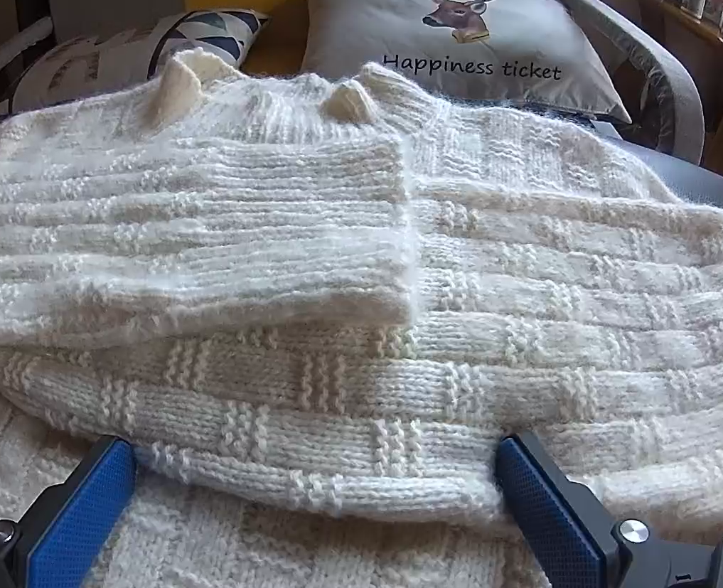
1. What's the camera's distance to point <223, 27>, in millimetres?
approx. 637 mm
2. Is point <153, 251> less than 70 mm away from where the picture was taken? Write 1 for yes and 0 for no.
0
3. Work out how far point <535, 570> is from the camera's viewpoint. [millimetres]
approx. 85 mm
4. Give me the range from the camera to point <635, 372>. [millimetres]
approx. 111 mm
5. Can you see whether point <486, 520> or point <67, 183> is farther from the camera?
point <67, 183>
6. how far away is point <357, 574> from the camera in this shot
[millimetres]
approx. 85 mm
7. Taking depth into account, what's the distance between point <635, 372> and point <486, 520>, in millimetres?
approx. 64 mm
